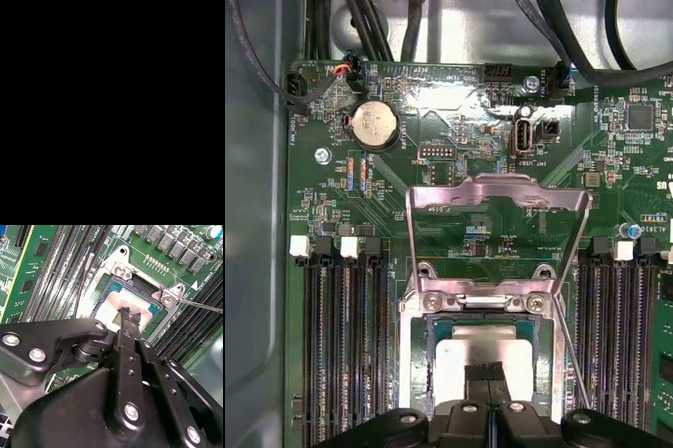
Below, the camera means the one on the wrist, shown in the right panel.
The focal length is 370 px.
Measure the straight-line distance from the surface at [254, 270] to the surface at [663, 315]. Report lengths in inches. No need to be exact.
7 in

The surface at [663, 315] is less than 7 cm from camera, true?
No

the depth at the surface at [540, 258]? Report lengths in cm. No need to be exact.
17 cm

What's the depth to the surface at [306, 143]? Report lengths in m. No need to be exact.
0.17 m

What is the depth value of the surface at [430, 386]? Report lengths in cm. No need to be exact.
17 cm

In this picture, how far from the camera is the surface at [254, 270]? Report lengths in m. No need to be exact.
0.15 m

